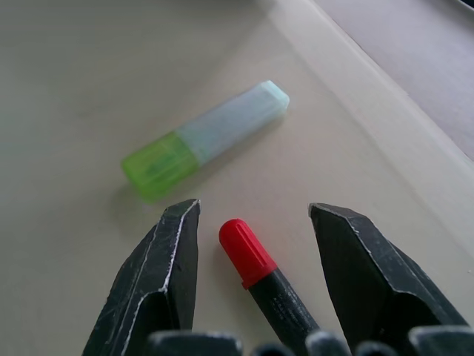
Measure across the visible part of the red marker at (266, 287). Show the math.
Real span ≈ 1.6 cm
Edges: (253, 297), (283, 276)
Apparent span = sqrt((283 - 253)^2 + (297 - 276)^2) = 37 px
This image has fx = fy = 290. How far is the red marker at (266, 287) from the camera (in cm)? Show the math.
Depth = focal length * real span / apparent span = 290 * 1.6 / 37 = 12.5 cm
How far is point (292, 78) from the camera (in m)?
0.192
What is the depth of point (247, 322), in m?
0.128
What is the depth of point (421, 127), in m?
0.188
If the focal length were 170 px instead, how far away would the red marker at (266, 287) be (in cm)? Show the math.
Depth = focal length * real span / apparent span = 170 * 1.6 / 37 = 7.4 cm
